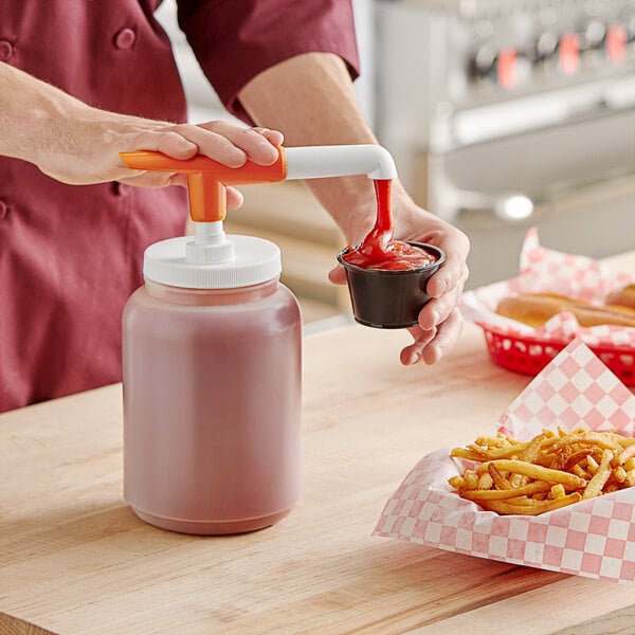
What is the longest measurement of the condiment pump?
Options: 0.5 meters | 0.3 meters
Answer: 0.3 meters
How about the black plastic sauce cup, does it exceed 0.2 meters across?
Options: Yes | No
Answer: No
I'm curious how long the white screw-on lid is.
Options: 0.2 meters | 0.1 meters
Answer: 0.1 meters
